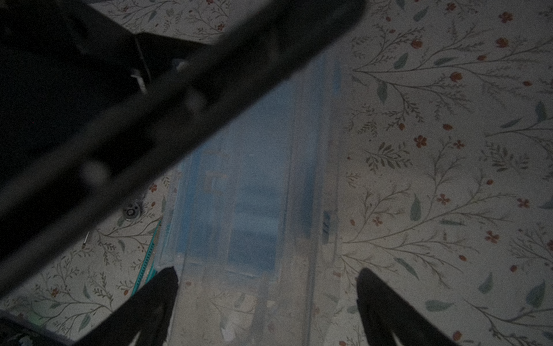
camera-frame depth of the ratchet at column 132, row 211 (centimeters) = 35.2
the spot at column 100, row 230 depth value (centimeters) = 37.9
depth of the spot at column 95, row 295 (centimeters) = 35.5
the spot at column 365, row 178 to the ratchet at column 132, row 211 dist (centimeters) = 40.0
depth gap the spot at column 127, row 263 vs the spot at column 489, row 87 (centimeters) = 8.2
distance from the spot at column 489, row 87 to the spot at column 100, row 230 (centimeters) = 68.1
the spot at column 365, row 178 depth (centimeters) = 28.5
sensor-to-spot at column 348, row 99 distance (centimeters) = 31.3
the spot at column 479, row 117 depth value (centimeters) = 26.6
